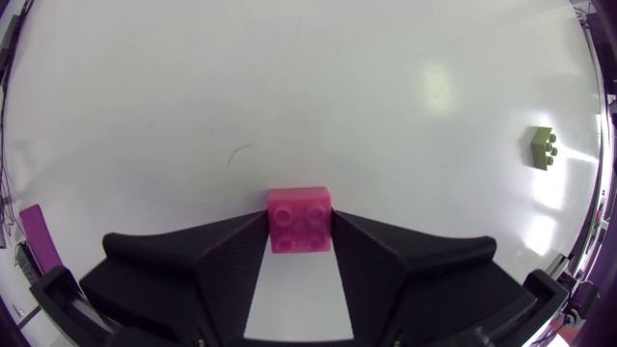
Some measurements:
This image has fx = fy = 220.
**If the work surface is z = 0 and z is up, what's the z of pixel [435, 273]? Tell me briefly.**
Its height is 9.0 cm.

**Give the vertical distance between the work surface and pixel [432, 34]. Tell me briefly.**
Its height is 0.0 cm.

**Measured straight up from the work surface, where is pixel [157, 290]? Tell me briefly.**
It's 9.0 cm up.

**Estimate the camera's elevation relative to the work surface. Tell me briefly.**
The camera is at 11.9 cm.

